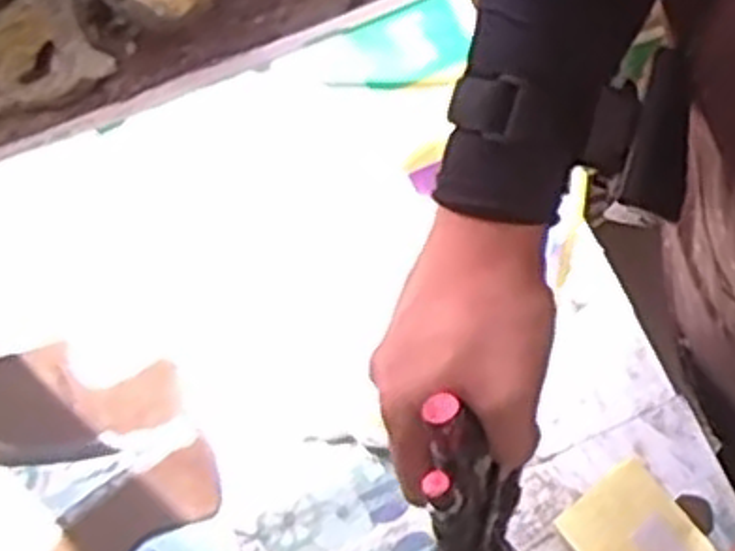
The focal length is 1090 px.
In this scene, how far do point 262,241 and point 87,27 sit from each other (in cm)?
22.8

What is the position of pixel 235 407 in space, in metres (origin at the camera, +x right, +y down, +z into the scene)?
(-0.078, 0.082, 0.724)

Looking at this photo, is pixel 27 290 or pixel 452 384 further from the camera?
pixel 27 290

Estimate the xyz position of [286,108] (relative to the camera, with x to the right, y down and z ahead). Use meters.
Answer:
(-0.054, -0.124, 0.817)

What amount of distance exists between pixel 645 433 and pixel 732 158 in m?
0.282

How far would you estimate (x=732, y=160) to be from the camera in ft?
1.320

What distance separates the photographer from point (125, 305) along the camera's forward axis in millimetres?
776

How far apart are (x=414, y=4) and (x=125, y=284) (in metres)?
0.292

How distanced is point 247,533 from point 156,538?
0.177 ft

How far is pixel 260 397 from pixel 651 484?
0.254 metres

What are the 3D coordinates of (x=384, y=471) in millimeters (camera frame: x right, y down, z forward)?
(15, 118, 681)

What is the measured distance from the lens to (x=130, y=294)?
77.8cm

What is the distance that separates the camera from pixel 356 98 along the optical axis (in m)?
0.802

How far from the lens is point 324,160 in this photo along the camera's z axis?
78.6 cm

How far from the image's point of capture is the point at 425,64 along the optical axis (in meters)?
0.799

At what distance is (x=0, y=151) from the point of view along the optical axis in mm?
850

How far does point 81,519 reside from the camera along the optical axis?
28.23 inches

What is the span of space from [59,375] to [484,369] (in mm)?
408

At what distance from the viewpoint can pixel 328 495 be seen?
2.246 ft
